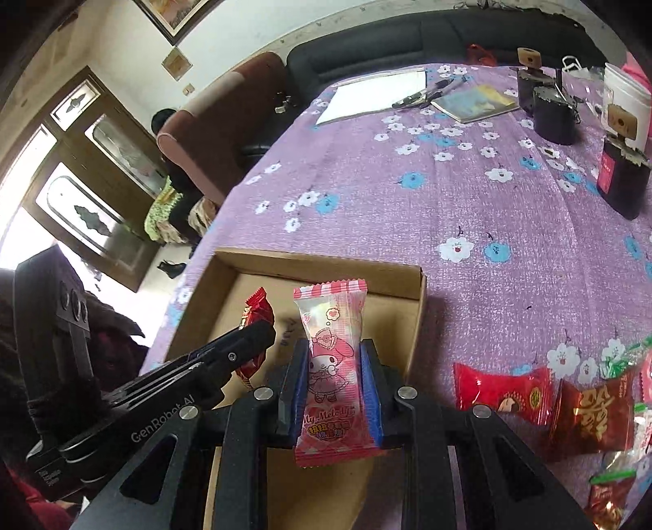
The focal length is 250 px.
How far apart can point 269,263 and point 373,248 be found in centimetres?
8.5

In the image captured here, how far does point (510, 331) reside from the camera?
12.5cm

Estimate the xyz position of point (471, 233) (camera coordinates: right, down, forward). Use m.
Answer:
(0.104, -0.036, 0.166)

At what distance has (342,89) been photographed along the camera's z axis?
0.402 m

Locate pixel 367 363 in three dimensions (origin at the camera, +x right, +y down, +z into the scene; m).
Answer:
(0.015, 0.034, 0.099)

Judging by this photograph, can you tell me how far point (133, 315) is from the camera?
2044 millimetres

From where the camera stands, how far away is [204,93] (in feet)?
2.920

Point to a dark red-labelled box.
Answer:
(624, 179)

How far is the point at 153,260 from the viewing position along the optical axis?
239.1 cm

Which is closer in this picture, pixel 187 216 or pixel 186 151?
pixel 186 151

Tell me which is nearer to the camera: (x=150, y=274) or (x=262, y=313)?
(x=262, y=313)

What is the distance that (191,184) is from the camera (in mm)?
1421

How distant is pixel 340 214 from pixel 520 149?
8.15 inches

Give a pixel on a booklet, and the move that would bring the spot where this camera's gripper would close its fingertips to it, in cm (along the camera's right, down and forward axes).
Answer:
(475, 102), offset (19.1, -27.6, 10.3)

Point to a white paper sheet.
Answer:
[375,96]

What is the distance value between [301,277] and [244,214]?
15.6 centimetres

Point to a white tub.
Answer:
(628, 102)

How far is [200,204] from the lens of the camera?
1356 millimetres

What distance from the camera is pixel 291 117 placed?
3.607 feet

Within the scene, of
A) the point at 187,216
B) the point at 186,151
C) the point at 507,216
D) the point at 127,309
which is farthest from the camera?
the point at 127,309

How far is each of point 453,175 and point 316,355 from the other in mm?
196
